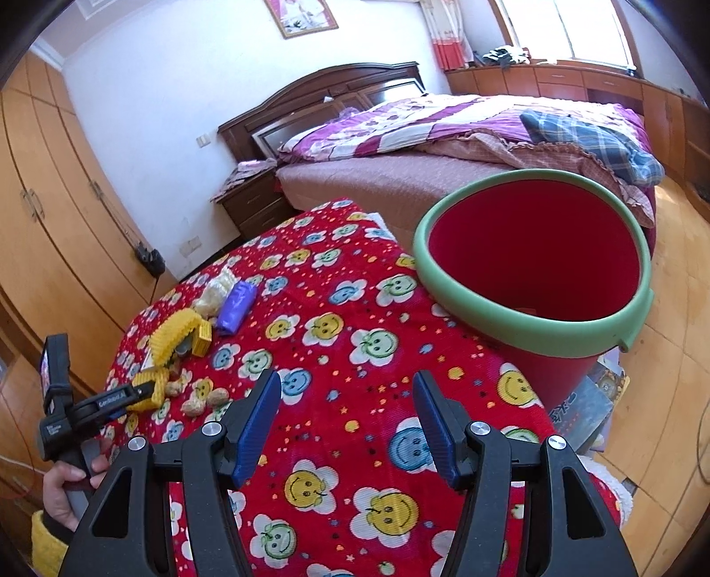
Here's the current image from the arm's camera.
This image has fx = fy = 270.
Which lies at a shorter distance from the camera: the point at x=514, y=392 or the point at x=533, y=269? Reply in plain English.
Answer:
The point at x=514, y=392 is nearer the lens.
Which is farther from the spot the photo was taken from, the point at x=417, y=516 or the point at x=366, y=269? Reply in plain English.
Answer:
The point at x=366, y=269 is the more distant one.
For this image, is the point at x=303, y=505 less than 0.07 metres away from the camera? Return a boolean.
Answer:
False
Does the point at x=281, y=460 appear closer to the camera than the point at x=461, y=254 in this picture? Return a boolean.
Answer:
True
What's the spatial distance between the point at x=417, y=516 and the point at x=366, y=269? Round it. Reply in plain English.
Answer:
It comes to 0.22 metres.
